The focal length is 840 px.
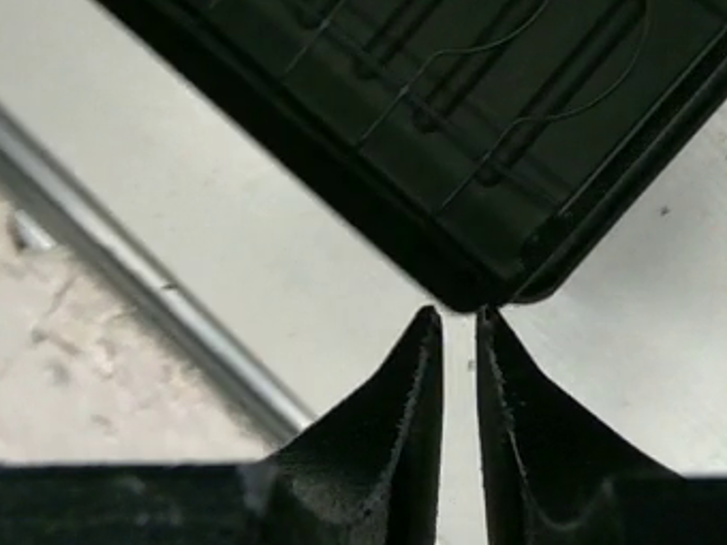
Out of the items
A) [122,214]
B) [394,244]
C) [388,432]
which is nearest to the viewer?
[388,432]

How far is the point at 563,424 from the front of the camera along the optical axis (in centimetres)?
9.7

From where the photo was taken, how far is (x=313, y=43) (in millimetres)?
314

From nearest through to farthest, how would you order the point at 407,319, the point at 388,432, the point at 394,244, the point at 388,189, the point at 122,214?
the point at 388,432
the point at 394,244
the point at 388,189
the point at 407,319
the point at 122,214

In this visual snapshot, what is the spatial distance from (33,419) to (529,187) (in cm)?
25.1

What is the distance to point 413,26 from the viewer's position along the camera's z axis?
1.000 ft

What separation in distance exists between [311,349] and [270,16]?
5.45 inches

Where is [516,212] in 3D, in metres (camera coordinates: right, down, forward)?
(0.056, -0.022, 0.303)

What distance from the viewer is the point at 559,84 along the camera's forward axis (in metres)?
0.293

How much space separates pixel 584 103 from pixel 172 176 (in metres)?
0.181

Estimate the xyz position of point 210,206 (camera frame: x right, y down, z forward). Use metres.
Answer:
(-0.064, -0.029, 0.369)

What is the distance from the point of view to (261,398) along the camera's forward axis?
373 millimetres

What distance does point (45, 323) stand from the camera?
0.394 meters

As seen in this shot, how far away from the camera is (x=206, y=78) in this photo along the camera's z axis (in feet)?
0.896

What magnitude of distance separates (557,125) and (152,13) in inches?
5.68

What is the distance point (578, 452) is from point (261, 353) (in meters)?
0.291

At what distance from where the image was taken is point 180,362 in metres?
0.379

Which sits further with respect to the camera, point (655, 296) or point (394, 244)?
point (655, 296)

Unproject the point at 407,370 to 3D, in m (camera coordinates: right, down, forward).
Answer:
(0.006, 0.013, 0.115)

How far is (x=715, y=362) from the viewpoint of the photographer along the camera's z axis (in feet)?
1.037

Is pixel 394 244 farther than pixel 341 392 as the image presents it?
Yes

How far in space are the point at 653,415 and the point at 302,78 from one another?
189 millimetres

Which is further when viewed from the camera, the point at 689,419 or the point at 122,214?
the point at 122,214
